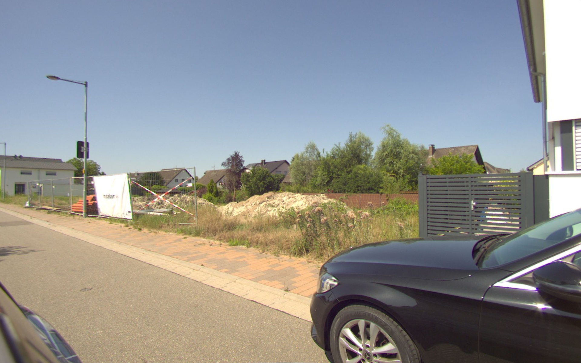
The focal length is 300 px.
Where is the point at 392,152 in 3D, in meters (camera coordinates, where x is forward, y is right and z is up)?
(37.02, 13.11, 3.28)

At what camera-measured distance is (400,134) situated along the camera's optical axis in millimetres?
36392

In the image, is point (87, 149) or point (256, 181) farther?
point (256, 181)

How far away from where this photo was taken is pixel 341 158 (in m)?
39.6

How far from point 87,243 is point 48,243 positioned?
1.19 meters

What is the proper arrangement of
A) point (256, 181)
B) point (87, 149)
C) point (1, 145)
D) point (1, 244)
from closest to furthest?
1. point (1, 244)
2. point (87, 149)
3. point (1, 145)
4. point (256, 181)

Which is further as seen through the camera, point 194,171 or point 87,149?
point 87,149

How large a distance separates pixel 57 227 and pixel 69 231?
1.68m

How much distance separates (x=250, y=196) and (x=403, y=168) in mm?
23702

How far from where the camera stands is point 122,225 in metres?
11.6

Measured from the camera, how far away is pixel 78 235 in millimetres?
9612

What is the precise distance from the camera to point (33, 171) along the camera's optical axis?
60603 mm

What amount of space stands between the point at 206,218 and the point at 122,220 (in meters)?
5.00

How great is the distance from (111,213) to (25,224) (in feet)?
11.7

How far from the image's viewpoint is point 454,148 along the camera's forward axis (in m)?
50.2

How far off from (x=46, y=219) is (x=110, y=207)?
175 inches

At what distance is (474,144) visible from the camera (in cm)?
4834

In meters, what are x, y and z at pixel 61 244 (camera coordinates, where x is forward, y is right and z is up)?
(7.96, -5.92, -1.64)

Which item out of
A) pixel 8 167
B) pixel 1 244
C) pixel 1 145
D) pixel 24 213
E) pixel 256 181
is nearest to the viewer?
pixel 1 244

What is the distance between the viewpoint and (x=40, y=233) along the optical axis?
395 inches

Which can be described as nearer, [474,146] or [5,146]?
[5,146]

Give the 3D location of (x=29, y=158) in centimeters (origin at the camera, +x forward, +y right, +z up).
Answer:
(7714, -6554, 546)

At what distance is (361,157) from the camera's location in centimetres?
4032
